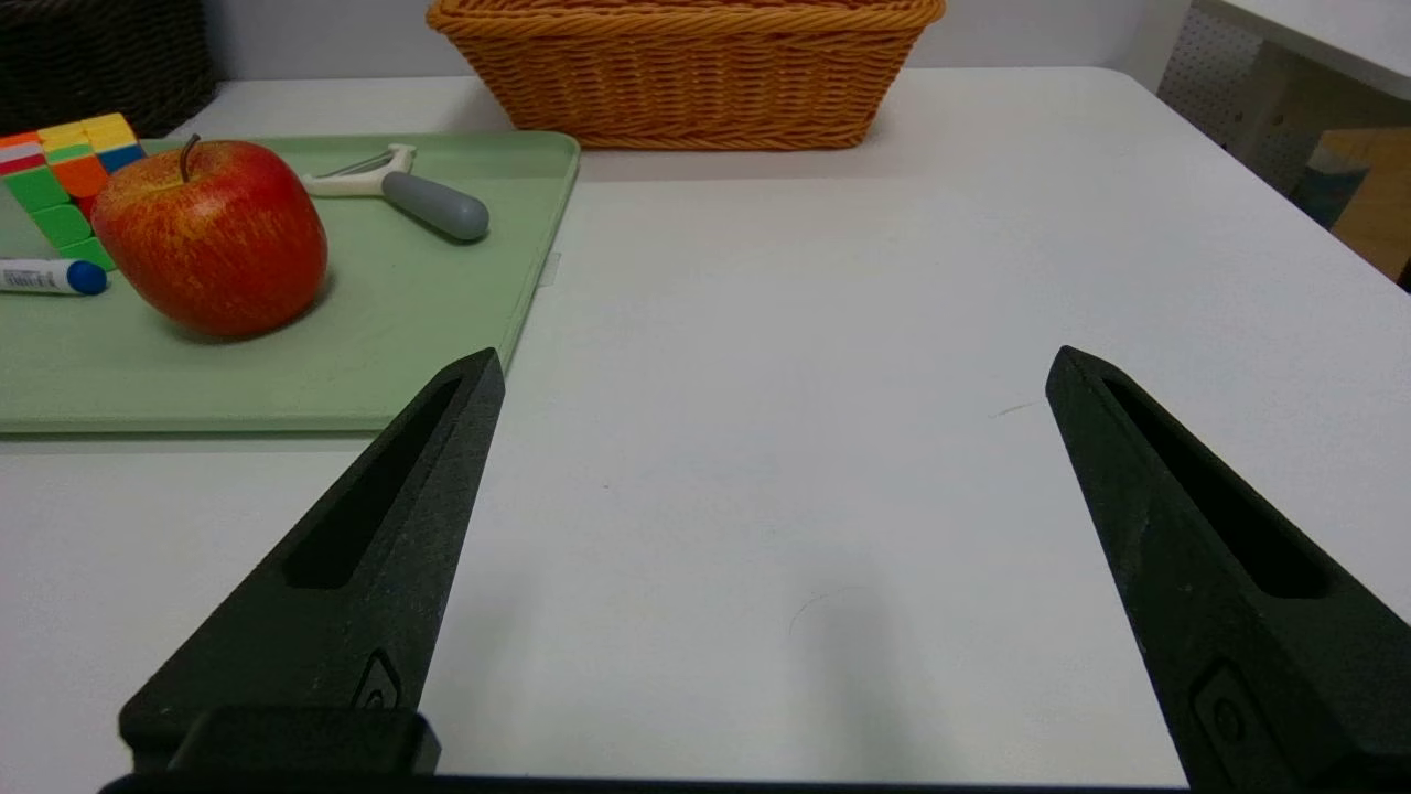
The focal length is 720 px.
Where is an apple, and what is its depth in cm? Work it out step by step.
Location: (208, 236)
Edge pixels: (136, 287), (303, 187)
Apparent size = sqrt((303 - 136)**2 + (287 - 187)**2) = 195 px
True size ~ 7.3 cm
Distance from the camera = focal length * true size / apparent size = 720 * 7.3 / 195 = 27.0 cm
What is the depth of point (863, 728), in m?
0.18
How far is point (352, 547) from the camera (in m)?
0.08
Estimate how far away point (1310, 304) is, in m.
0.32
